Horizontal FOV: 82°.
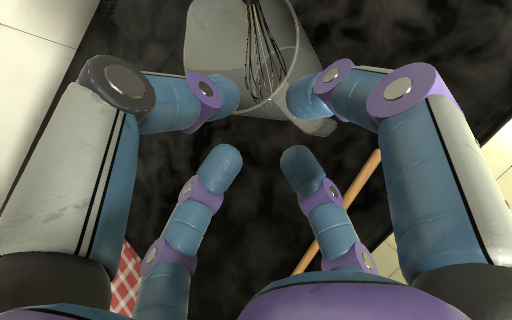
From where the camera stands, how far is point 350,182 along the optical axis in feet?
1.202

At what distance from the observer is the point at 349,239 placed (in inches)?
6.06

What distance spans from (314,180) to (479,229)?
0.118 metres

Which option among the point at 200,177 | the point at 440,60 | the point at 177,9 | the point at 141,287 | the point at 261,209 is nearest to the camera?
the point at 141,287

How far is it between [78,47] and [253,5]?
1.583 ft

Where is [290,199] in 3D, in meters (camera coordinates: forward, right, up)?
(0.400, 0.047, -0.054)

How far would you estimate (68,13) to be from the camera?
0.530m

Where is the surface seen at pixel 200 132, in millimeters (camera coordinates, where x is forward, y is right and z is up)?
(461, -87, 43)

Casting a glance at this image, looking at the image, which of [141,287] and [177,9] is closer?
[141,287]

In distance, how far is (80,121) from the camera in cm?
7.1

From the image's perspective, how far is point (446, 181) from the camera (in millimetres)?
61

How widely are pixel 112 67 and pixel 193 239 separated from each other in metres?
0.100

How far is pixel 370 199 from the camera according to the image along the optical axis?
357 millimetres

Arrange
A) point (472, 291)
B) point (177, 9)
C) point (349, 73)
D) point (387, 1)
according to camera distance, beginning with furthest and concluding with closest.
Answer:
point (177, 9), point (387, 1), point (349, 73), point (472, 291)

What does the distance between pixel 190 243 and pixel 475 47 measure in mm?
350

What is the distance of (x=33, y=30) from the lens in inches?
20.04

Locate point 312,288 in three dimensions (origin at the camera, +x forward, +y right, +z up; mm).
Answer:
(34, 7, -15)

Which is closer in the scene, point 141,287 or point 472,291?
point 472,291

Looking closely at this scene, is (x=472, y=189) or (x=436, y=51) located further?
(x=436, y=51)

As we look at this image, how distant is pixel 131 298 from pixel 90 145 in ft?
1.808

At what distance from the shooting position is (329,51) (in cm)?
37.5

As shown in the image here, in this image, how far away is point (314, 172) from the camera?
17.1 centimetres

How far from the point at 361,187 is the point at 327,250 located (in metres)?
0.216
